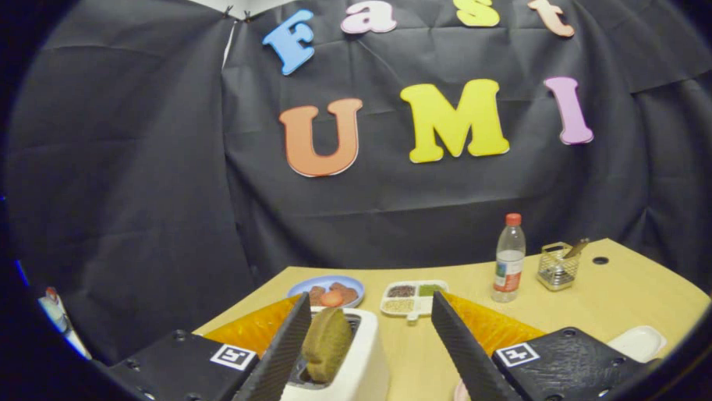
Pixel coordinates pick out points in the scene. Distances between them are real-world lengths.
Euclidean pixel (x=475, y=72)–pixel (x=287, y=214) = 936 mm
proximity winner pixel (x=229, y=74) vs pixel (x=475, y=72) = pixel (x=475, y=72)
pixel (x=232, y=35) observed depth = 851 mm
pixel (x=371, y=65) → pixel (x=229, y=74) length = 627 mm
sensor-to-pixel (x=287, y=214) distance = 938 mm
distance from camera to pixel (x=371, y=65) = 818 mm
